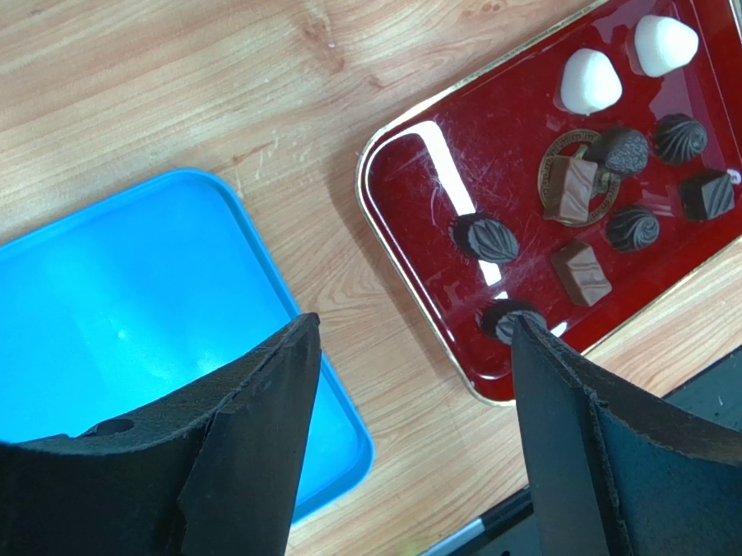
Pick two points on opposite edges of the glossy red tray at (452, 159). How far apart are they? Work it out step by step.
Actual span ≈ 16.9 cm
Edges: (516, 50), (662, 293)
Span in the image = √((662 - 516)² + (293 - 50)²) = 283 px
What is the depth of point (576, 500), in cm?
8.9
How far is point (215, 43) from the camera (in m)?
0.24
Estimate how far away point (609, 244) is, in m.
0.32
